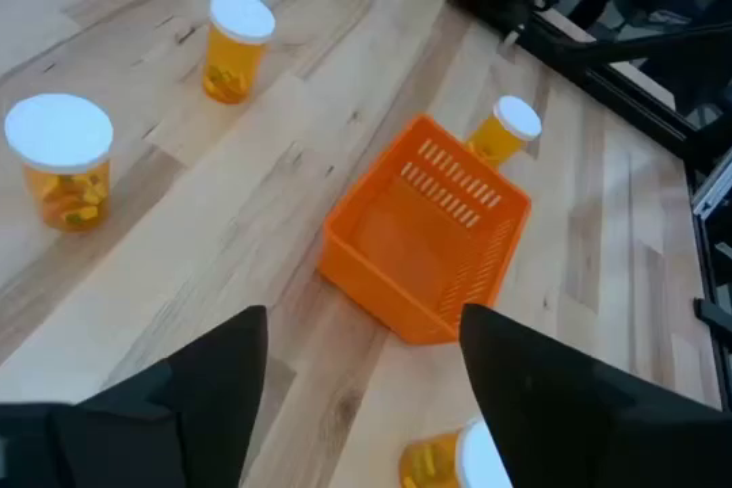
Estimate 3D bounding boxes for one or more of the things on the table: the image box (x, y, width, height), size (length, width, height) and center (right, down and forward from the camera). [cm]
1. orange pill bottle: [4, 94, 109, 138]; [4.2, 4.1, 6.7]; [-15.9, -3.8, 22.1] cm

